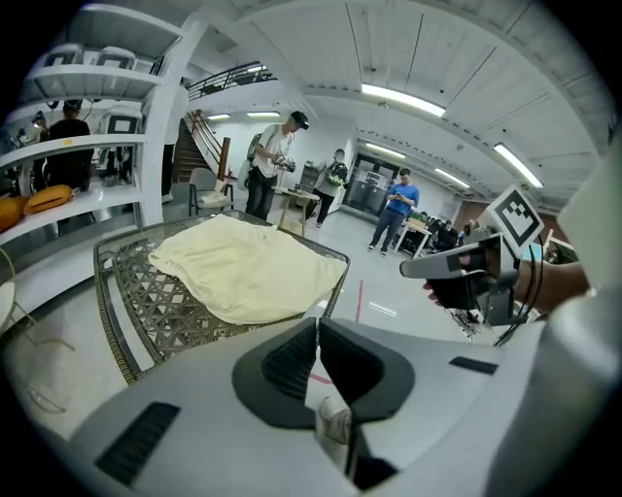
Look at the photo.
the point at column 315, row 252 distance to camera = 20.3 inches.
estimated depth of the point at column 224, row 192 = 64.6 inches.
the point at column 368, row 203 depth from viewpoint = 207.3 inches.
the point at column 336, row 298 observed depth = 13.4 inches.
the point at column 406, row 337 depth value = 2.5 inches.
